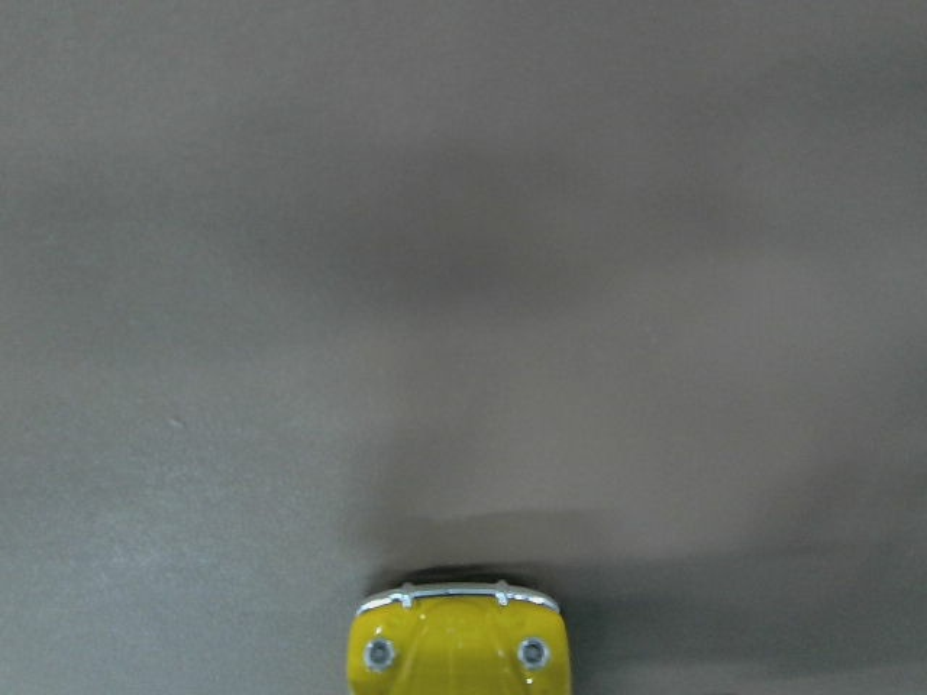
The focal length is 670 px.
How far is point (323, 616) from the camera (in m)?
0.160
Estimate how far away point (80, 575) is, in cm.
15.2
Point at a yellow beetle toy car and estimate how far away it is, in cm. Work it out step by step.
Pixel: (452, 637)
Edge pixels: (349, 637), (565, 637)
Span in pixels = 565 - 349 = 216 px
True span ≈ 4.6 cm
Depth = focal length × true span / span in pixels = 670 × 4.6 / 216 = 14.3 cm
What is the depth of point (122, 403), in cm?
12.5
